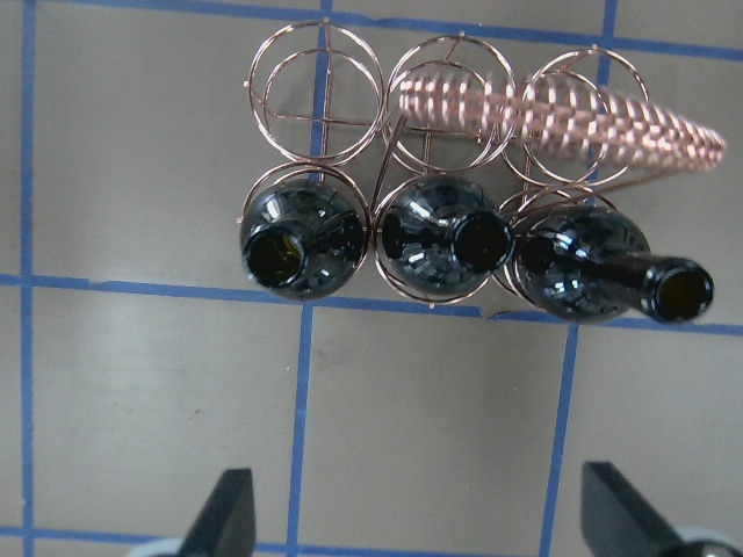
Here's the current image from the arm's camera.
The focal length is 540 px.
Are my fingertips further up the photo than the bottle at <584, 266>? no
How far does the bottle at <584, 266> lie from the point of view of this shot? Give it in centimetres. 29.1
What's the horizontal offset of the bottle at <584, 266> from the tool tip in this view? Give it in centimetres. 10.2 to the right
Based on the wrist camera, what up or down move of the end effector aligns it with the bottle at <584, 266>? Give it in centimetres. 5.3 up
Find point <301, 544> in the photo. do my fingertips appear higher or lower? higher
